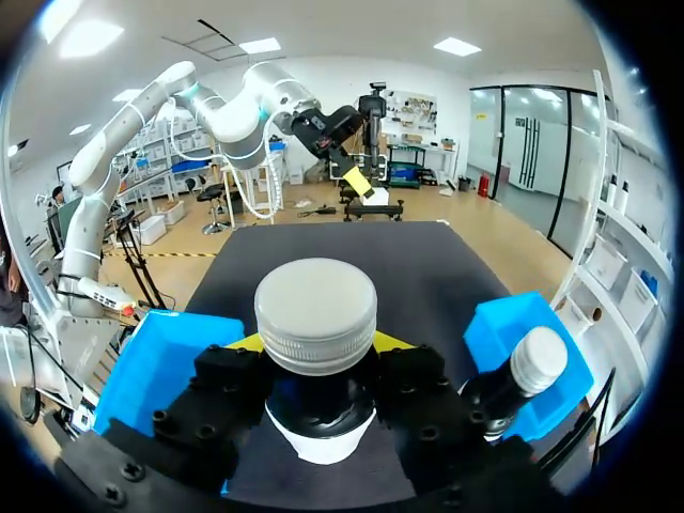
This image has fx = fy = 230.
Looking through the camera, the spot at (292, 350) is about 2.7 inches away.
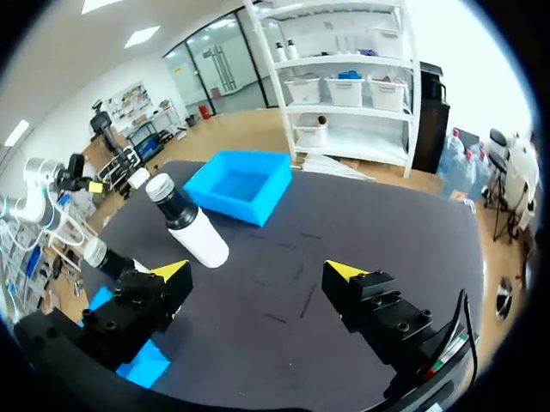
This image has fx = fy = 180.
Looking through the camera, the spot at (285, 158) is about 15.7 inches away.
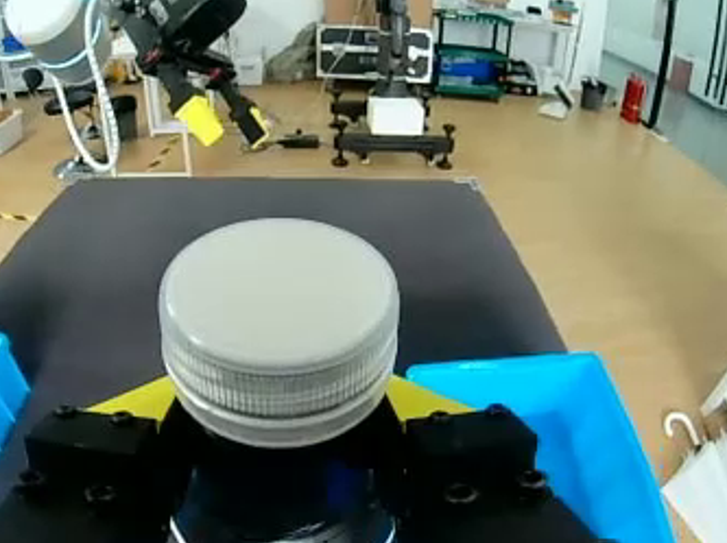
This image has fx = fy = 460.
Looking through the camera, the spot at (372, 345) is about 3.0 inches away.
